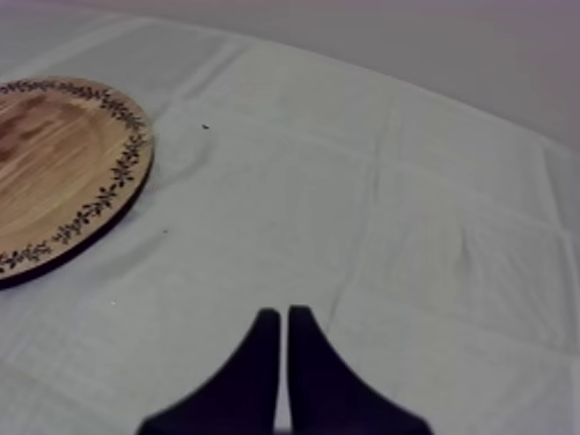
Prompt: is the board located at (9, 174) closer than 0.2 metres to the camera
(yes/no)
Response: No

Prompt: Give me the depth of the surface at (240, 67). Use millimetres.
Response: Roughly 524 millimetres

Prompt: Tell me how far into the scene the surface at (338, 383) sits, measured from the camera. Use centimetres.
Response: Roughly 7.6 centimetres

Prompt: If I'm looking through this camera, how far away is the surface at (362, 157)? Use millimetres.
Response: Roughly 442 millimetres

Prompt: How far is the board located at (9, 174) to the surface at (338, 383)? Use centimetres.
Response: Roughly 36.1 centimetres

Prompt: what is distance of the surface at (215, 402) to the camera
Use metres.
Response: Roughly 0.067 metres

